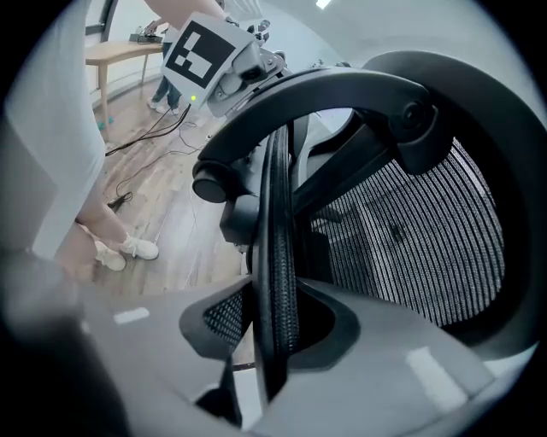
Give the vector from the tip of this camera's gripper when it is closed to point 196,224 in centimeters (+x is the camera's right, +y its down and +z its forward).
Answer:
(-56.3, 1.8, 76.1)

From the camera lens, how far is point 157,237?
672 mm

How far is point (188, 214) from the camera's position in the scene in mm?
857

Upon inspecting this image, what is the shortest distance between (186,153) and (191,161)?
0.116m

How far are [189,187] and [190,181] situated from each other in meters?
0.061

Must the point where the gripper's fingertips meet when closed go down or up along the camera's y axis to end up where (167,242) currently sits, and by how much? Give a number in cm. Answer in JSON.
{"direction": "down", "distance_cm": 13.4}

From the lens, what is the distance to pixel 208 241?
2.887 feet

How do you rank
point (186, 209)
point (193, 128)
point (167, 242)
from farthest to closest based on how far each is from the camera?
1. point (193, 128)
2. point (186, 209)
3. point (167, 242)

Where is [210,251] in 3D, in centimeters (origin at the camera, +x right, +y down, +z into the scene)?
(-45.3, 26.6, 85.8)

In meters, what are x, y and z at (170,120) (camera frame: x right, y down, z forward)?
(-1.140, -1.038, 1.011)

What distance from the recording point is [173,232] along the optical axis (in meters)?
0.751

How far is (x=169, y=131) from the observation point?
0.972m

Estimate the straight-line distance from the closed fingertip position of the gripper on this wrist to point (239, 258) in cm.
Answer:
95.1

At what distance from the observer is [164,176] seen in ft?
2.723

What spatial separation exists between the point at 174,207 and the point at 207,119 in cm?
130.9

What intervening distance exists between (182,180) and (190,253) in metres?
0.595

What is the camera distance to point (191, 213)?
875 millimetres

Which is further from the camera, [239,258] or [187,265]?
[239,258]

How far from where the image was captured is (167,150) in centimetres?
90.8

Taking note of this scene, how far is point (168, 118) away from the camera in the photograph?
1.007 m

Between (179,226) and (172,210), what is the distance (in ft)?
0.447

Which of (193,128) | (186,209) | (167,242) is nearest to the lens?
(167,242)

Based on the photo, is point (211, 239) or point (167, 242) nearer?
point (167, 242)

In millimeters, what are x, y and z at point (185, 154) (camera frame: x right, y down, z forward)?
(-825, -564, 1003)

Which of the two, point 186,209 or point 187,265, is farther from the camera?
point 186,209

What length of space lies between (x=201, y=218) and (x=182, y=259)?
1.073 feet
